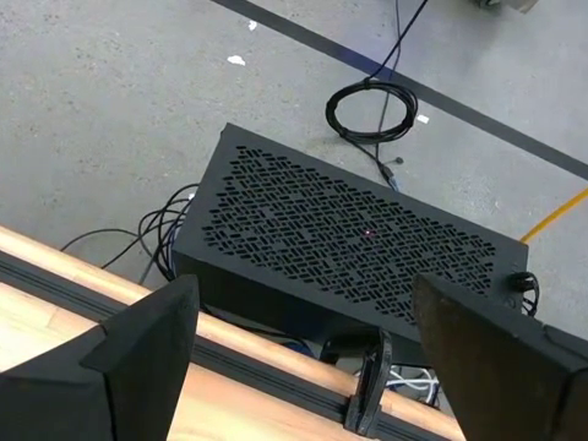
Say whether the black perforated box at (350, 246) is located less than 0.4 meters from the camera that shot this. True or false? False
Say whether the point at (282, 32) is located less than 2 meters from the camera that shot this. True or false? True
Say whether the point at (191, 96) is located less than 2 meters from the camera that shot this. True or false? True
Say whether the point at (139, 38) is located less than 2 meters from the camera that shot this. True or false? True
